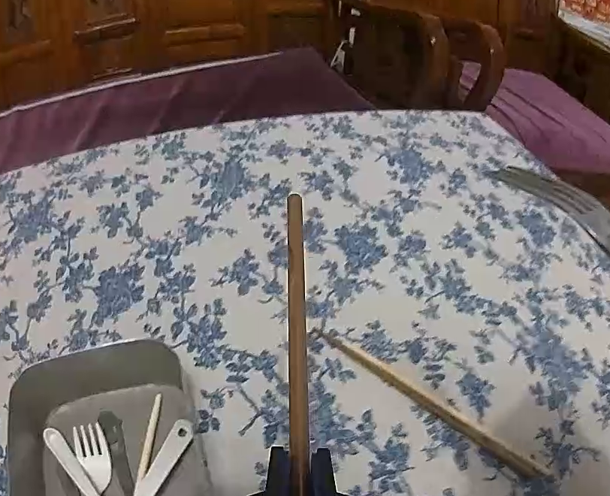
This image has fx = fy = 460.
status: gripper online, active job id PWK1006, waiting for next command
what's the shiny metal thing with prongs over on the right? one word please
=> fork
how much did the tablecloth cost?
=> i can't tell what the tablecloth cost from a photo.
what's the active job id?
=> it's PWK1006
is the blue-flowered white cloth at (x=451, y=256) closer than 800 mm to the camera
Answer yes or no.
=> Yes.
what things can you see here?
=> there's a flowery tablecloth, a grey tray with white plastic cutlery, a metal fork, wooden sticks, purple cushions and wooden furniture.
